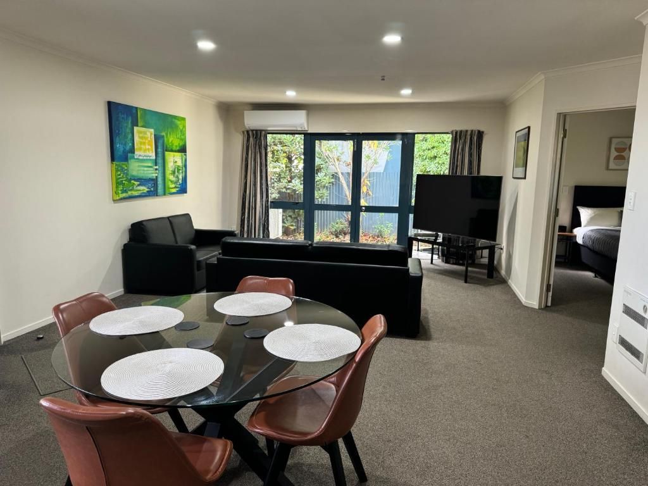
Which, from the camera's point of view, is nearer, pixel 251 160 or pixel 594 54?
pixel 594 54

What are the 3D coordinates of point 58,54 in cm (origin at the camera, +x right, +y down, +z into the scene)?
(-240, -170, 386)

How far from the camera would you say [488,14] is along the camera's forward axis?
2773 mm

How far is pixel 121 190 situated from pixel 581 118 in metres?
6.87

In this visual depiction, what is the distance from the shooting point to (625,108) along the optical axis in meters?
3.79

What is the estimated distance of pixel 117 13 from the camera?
114 inches

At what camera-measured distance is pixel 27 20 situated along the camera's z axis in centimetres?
308

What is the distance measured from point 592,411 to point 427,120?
5089mm

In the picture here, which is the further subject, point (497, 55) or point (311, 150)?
point (311, 150)

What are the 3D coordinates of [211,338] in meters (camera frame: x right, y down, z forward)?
(-0.51, 0.43, 1.93)

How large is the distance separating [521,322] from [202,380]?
11.8ft

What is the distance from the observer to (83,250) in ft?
14.1

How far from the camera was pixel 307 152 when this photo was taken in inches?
286

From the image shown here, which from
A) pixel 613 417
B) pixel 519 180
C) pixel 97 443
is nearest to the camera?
pixel 97 443

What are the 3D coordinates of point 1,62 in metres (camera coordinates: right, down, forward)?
(-2.54, -1.42, 3.36)

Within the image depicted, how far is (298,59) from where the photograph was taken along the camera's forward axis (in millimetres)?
4035

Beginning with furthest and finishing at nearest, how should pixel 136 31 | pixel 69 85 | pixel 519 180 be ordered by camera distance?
1. pixel 519 180
2. pixel 69 85
3. pixel 136 31

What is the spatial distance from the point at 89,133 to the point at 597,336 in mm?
5232

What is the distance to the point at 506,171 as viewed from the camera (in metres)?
6.30

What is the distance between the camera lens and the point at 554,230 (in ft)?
14.9

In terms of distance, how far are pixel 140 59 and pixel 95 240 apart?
187 centimetres

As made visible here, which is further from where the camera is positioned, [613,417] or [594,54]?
[594,54]

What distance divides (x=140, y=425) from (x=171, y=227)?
449 cm
